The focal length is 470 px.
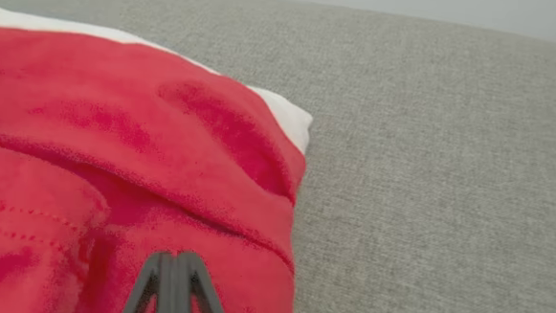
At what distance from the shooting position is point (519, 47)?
11.12 inches

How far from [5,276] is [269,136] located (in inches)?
3.21

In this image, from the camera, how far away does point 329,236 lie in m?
0.165

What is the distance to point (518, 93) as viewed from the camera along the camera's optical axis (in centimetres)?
24.6

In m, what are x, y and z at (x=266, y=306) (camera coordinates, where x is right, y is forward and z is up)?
(-0.003, 0.109, -0.035)

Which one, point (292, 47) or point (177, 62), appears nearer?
point (177, 62)

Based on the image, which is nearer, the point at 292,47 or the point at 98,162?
the point at 98,162

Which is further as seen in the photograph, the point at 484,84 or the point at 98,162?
the point at 484,84

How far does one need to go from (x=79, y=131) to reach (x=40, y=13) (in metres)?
0.180

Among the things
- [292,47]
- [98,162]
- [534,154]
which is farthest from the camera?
[292,47]

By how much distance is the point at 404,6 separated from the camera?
0.568 m

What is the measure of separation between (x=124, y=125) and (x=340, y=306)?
0.084m

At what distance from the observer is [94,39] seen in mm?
141

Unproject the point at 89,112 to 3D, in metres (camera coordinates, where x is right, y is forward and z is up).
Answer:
(-0.051, 0.123, 0.012)

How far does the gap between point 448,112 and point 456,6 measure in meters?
0.376

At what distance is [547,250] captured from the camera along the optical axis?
17.4cm

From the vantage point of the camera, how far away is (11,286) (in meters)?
0.083

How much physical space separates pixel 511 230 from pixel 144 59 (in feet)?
0.446

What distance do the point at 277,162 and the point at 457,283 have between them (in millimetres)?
70

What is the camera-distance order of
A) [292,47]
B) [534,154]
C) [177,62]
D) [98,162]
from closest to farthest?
[98,162] < [177,62] < [534,154] < [292,47]

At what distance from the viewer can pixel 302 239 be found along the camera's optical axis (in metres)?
0.162

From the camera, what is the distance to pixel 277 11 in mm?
289

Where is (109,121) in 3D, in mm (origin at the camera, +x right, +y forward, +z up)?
(-45, 122, 10)
